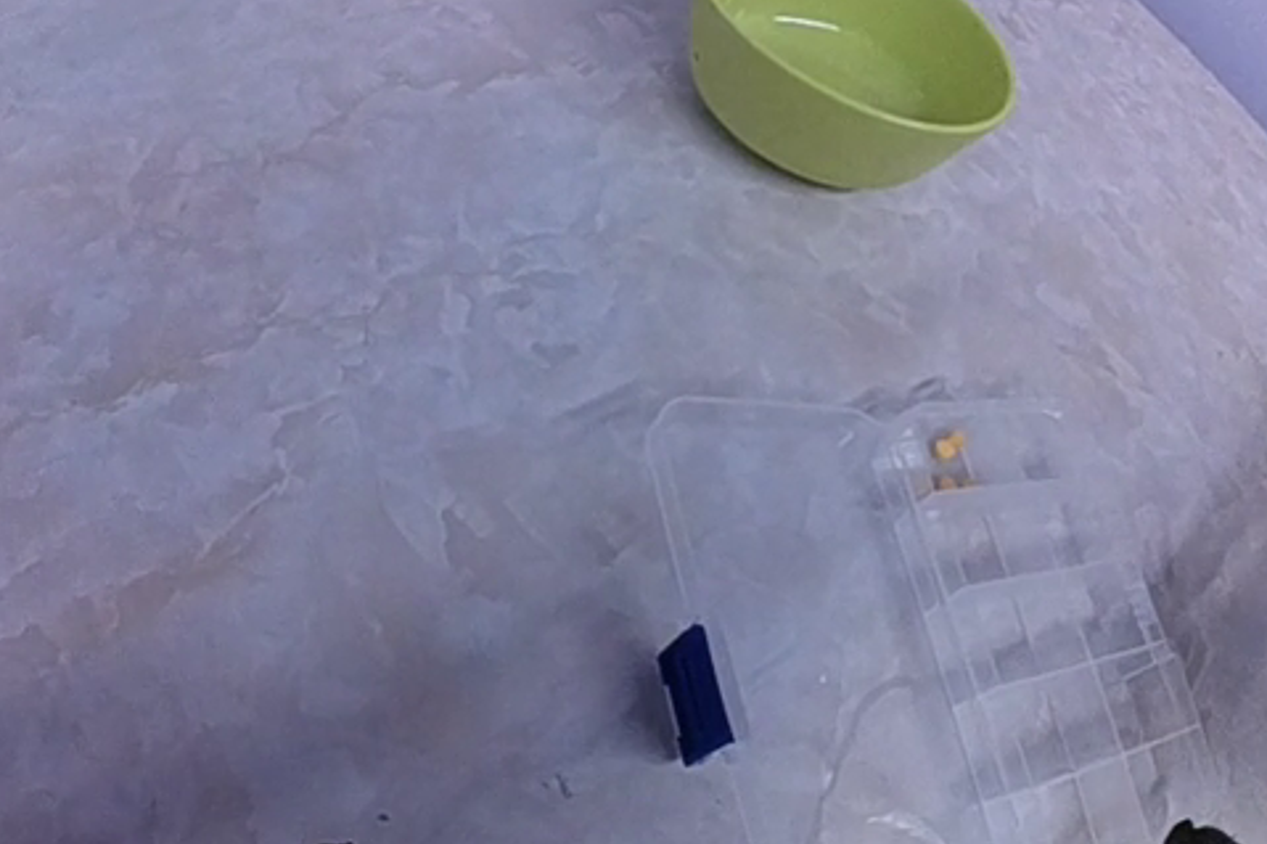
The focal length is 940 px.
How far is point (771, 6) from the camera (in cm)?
31.1
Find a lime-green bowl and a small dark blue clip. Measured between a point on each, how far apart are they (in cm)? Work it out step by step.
Lime-green bowl: pixel (842, 59), depth ≈ 32.1 cm
Small dark blue clip: pixel (683, 662), depth ≈ 18.4 cm
Gap in the image plane ≈ 18.9 cm
Depth gap = 32.1 − 18.4 = 13.7 cm
Distance = √(gap in the image plane² + depth gap²) = √(18.9² + 13.7²) = 23.3 cm
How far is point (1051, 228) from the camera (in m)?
0.34
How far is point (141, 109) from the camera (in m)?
0.21
